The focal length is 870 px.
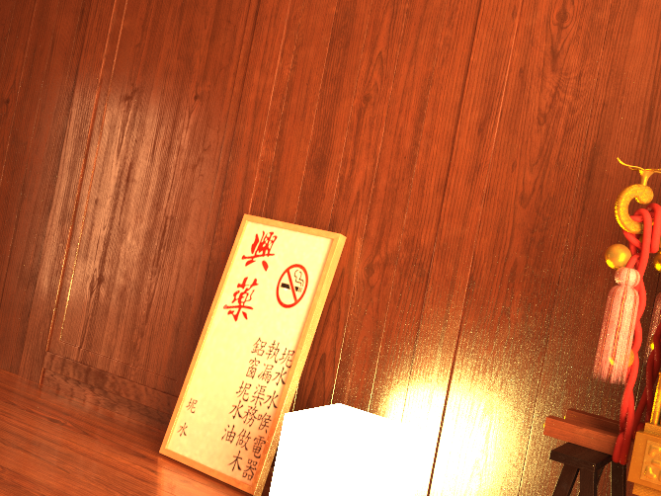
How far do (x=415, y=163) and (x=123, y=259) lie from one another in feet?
3.96

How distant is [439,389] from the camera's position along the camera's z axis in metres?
2.53

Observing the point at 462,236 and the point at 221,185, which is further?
the point at 221,185

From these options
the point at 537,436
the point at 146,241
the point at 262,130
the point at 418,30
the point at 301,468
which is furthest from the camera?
the point at 146,241

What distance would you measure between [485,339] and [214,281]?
3.21 feet

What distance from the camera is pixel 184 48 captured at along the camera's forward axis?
313cm

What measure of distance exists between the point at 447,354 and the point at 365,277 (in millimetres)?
356

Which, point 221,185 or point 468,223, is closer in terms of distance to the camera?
point 468,223

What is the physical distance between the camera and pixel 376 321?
2659 mm

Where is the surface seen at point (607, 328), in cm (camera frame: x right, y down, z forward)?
(55, 16, 174)

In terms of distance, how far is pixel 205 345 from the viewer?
283 centimetres

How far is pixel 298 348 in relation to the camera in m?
2.62

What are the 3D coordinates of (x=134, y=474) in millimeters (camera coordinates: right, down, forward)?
(-561, 649, 2567)

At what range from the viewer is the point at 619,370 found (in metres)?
1.72

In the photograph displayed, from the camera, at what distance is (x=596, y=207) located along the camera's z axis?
2.34m

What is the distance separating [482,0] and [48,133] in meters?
1.83

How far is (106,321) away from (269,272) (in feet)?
2.60

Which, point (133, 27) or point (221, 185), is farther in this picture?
point (133, 27)

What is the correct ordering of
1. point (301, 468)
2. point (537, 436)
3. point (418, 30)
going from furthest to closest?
1. point (418, 30)
2. point (537, 436)
3. point (301, 468)

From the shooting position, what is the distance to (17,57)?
3.57 m

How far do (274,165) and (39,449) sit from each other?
1.12 metres

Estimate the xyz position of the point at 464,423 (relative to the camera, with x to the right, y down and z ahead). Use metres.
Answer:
(0.38, 0.50, 2.50)

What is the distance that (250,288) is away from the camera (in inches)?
110
